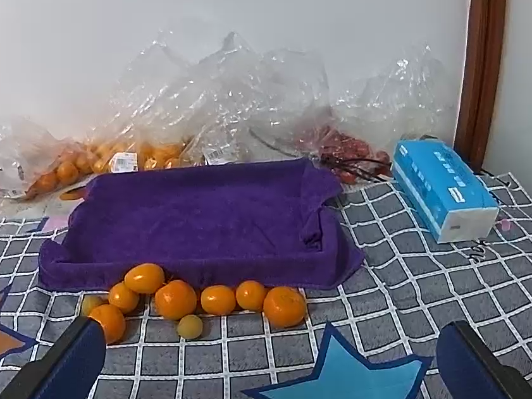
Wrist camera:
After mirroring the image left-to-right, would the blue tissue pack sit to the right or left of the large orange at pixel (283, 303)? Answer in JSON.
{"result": "left"}

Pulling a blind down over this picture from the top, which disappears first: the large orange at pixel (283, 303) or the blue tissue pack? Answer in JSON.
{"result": "the blue tissue pack"}

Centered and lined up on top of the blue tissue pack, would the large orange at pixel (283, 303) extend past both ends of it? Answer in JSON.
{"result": "no"}

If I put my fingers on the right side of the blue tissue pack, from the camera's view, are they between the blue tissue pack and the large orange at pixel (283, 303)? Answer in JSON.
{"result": "no"}

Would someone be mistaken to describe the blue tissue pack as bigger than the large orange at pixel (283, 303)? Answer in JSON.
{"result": "no"}

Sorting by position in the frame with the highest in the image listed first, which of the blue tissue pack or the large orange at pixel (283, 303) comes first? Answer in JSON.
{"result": "the blue tissue pack"}

